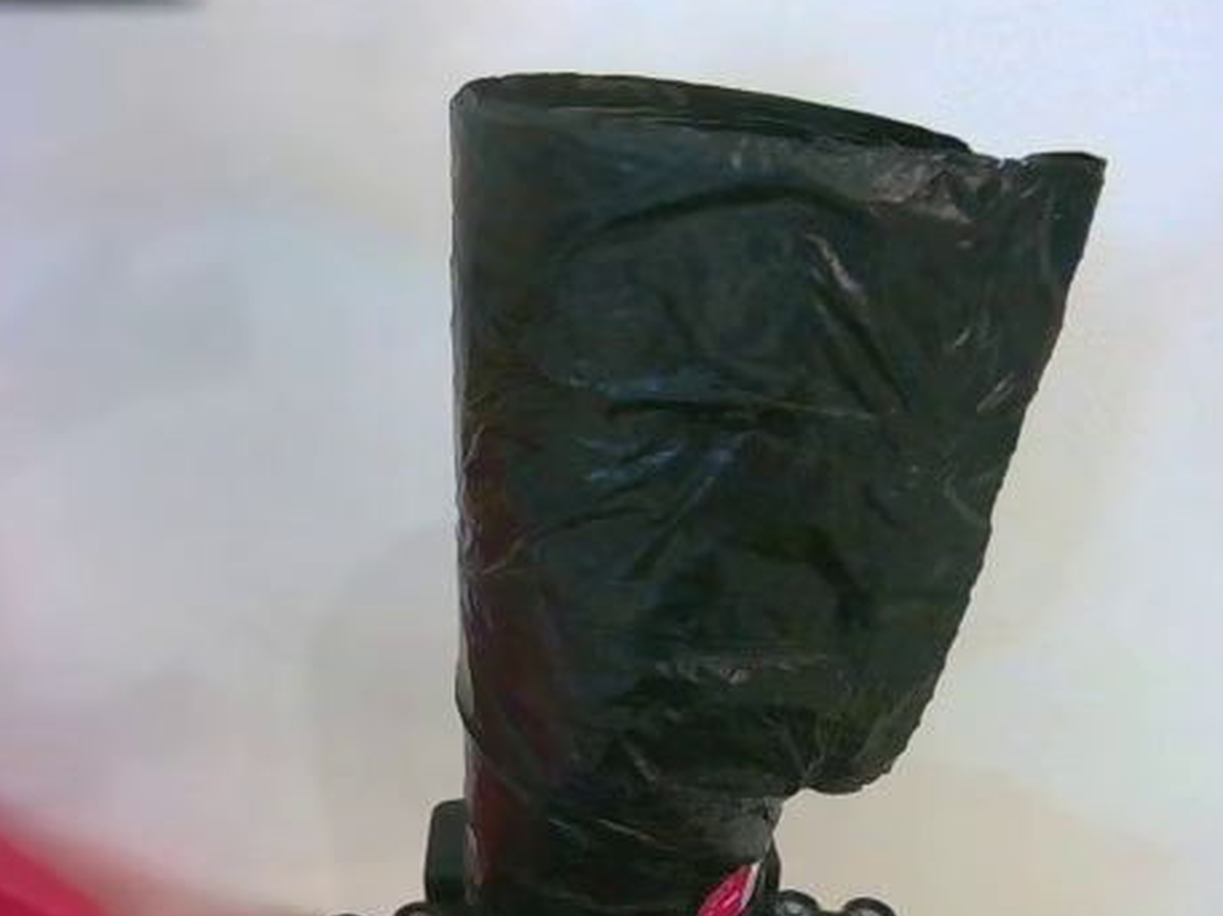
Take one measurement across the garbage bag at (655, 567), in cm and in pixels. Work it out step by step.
True span ≈ 4.8 cm
Opposite edges: (461, 567), (978, 567)
Span in pixels = 978 − 461 = 517 px
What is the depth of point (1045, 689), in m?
0.207
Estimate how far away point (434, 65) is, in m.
0.191
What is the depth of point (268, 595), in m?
0.262
